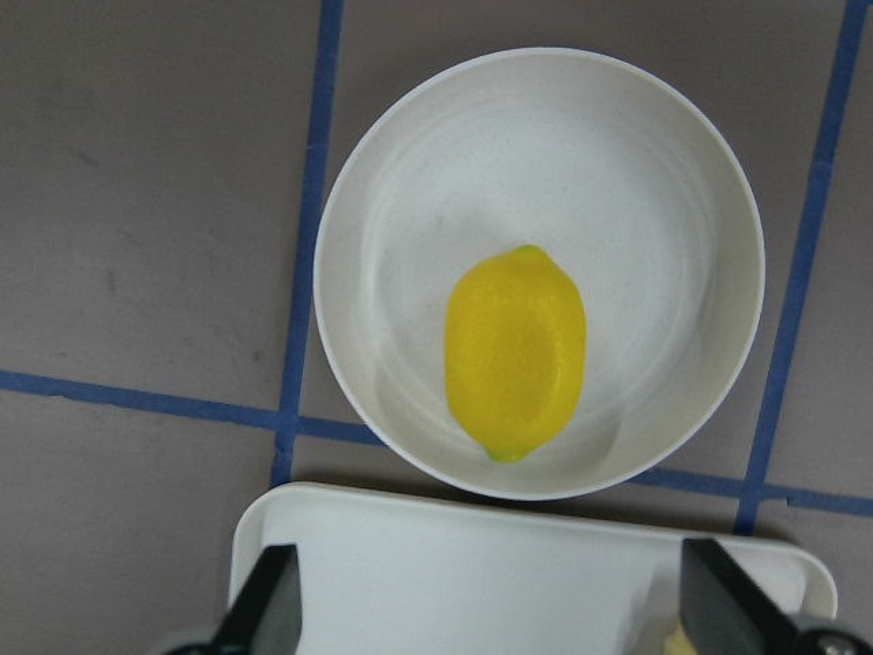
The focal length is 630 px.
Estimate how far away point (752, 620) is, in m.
0.111
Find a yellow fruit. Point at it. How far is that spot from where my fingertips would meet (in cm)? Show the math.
Where the fingertips would meet: at (485, 556), depth: about 16.0 cm
Yellow fruit: at (516, 314), depth: about 24.9 cm
Forward = object depth - fingertip depth = 24.9 - 16.0 = 8.9 cm
Right of the fingertips: about 1.8 cm
Down from the fingertips: about -6.3 cm
Distance = sqrt(forward^2 + right^2 + down^2) = sqrt(8.9^2 + 1.8^2 + (-6.3)^2) = 11.1 cm
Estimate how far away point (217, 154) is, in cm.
29.9
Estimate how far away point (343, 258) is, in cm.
28.8
